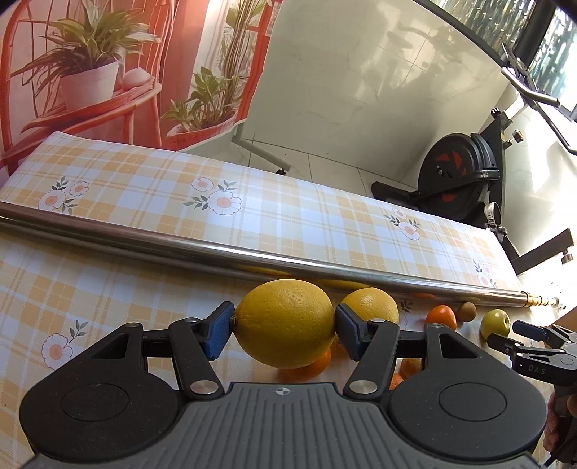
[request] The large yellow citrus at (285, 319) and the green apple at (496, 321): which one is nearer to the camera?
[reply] I'd say the large yellow citrus.
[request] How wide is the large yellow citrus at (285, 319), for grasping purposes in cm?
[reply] Approximately 5.2 cm.
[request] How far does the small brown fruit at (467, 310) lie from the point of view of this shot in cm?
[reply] Roughly 27.7 cm from the viewpoint.
